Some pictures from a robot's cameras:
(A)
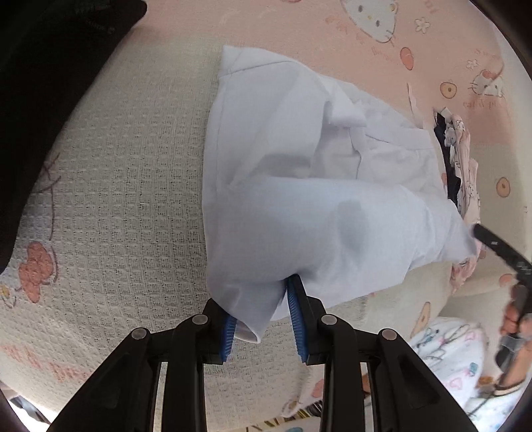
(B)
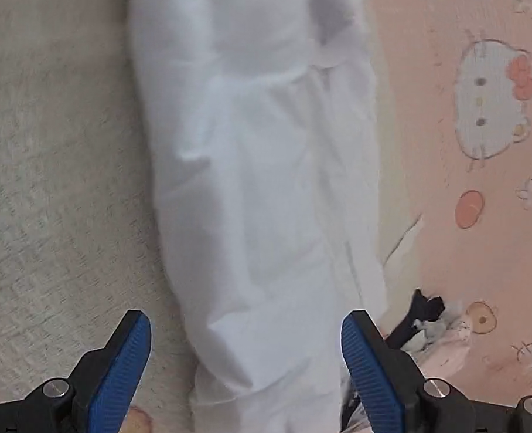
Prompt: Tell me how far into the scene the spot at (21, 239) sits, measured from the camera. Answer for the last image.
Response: Around 103 mm

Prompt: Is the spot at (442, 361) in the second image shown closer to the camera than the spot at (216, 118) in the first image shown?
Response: No

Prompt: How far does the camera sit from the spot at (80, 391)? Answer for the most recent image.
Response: Around 67 mm

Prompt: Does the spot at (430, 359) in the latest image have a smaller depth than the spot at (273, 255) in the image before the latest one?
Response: No

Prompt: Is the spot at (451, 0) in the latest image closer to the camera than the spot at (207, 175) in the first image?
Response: No

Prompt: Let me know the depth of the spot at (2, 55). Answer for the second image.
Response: Around 86 mm

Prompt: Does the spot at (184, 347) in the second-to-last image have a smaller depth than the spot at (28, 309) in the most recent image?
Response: Yes

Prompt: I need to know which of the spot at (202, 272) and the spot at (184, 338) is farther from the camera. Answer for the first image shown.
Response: The spot at (202, 272)

